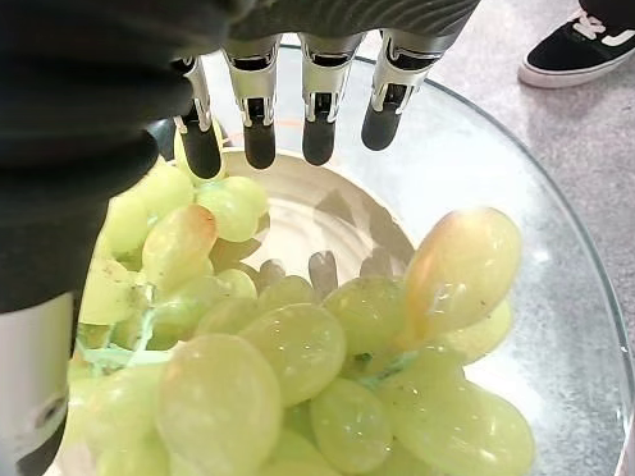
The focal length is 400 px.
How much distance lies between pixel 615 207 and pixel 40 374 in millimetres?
732

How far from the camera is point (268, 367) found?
0.273 feet

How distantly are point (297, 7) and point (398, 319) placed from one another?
7.8 centimetres

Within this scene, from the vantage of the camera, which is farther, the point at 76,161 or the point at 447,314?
the point at 447,314

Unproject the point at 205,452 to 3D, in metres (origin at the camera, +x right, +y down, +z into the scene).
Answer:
(-0.021, 0.041, 0.075)

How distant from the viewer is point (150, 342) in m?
0.144

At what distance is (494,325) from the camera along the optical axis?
127 mm

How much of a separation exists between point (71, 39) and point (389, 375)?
9.5cm

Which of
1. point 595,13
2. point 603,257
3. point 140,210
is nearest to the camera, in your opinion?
point 140,210

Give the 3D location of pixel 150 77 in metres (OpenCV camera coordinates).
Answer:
(-0.022, -0.021, 0.053)

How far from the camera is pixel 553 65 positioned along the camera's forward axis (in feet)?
2.406

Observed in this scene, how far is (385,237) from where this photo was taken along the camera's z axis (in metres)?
0.195

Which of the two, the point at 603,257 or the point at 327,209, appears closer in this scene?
the point at 327,209

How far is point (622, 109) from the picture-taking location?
27.33 inches

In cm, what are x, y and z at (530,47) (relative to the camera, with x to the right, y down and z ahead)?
(37.7, -33.8, 77.5)

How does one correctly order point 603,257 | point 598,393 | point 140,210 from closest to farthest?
1. point 140,210
2. point 598,393
3. point 603,257

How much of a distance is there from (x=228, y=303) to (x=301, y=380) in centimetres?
4.1

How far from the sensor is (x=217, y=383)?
79mm

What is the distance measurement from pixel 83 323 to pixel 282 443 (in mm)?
93

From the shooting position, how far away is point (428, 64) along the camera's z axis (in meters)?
0.129

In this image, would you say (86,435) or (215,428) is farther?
(86,435)

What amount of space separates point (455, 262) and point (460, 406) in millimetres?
34

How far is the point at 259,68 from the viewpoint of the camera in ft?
0.428
